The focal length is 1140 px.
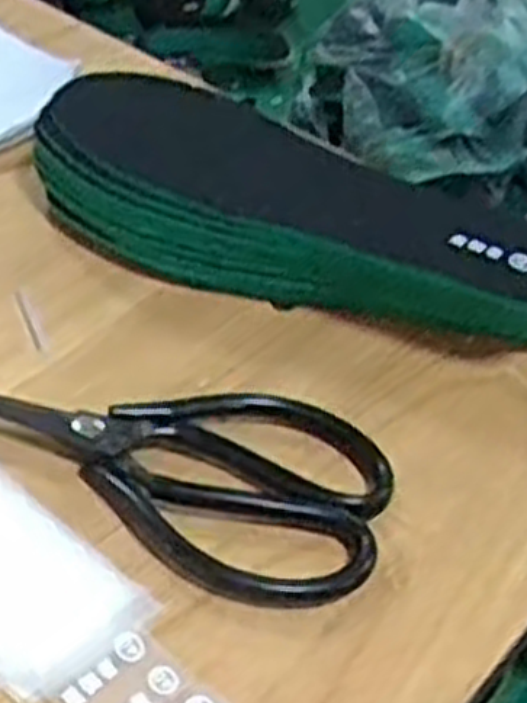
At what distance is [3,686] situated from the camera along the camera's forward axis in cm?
36.2

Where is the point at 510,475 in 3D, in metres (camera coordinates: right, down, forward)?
(0.100, 0.051, 0.474)

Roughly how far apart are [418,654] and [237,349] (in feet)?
0.541

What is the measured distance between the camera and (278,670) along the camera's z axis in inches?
15.23

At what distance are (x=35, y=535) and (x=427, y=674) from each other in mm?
149

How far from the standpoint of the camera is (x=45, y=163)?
0.553 meters

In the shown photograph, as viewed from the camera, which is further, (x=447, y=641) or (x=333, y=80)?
(x=333, y=80)

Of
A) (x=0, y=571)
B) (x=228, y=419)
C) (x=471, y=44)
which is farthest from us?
(x=471, y=44)

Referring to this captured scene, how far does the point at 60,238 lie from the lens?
1.823 ft

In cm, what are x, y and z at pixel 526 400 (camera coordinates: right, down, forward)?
(11.2, 2.2, 50.8)

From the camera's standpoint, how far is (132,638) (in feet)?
1.257

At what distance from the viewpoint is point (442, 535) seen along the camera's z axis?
0.446 metres

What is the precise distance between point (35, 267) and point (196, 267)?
0.076 metres

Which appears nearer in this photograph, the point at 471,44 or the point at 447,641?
the point at 447,641

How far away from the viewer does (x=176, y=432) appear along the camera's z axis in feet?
1.470

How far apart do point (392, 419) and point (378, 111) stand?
152.4 cm

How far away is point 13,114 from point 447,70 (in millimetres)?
1439

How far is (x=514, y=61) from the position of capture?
1.983m

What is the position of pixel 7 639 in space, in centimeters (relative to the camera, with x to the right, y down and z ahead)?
(-8.6, 9.7, 37.4)

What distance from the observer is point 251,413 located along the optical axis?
0.474 metres

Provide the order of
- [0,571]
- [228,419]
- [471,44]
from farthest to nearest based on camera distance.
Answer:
[471,44] → [228,419] → [0,571]

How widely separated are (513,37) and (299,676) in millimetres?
1783

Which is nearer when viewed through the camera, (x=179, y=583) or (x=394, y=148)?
(x=179, y=583)
